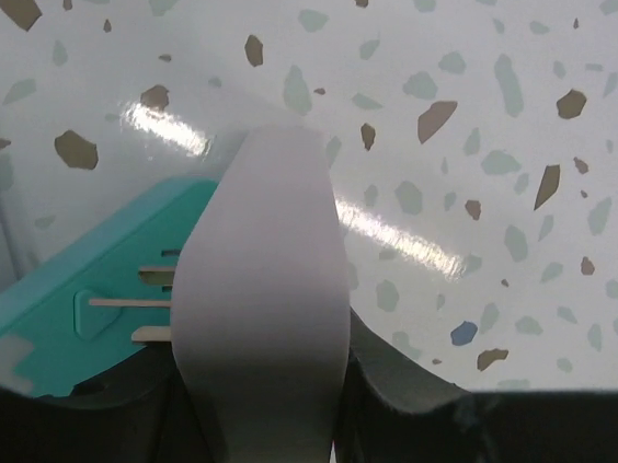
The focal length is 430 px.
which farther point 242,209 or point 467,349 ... point 467,349
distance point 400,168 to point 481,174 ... 1.8 inches
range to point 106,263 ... 5.3 inches
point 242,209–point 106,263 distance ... 2.8 inches
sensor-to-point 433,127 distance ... 8.4 inches
